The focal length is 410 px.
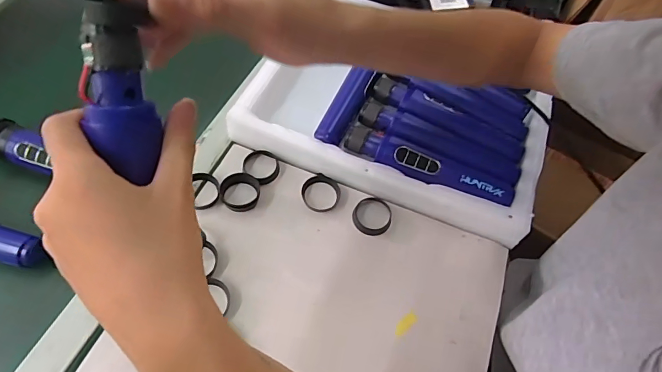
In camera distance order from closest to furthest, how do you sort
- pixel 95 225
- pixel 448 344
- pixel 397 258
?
pixel 95 225 < pixel 448 344 < pixel 397 258

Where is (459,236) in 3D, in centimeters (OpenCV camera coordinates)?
(14.4, 5.7, 46.5)

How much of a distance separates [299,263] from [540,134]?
0.325 m

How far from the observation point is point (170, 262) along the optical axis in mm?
196

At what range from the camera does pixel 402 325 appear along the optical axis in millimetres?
407

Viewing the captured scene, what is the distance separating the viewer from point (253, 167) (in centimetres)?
48.1

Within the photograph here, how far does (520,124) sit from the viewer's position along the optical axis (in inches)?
19.89

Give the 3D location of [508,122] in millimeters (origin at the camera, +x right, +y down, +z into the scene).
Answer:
(214, -76, 505)

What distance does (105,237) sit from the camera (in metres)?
0.184

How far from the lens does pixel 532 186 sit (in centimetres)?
46.5

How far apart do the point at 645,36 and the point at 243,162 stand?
381 mm

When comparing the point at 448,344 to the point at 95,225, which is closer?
the point at 95,225

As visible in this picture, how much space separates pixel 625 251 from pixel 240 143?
0.391 meters

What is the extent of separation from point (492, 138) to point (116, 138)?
0.410 meters

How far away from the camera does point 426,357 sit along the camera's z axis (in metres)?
0.397

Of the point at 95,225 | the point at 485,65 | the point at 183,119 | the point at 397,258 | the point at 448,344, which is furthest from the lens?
the point at 397,258

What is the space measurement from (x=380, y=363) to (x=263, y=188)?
0.733 feet

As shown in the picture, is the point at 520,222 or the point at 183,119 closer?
the point at 183,119

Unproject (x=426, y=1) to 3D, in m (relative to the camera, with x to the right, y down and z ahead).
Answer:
(0.144, -0.276, 0.627)

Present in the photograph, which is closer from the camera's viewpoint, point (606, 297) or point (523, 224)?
point (606, 297)

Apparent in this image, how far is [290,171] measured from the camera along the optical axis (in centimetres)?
49.1

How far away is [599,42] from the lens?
0.322 meters

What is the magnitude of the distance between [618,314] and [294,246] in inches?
11.19
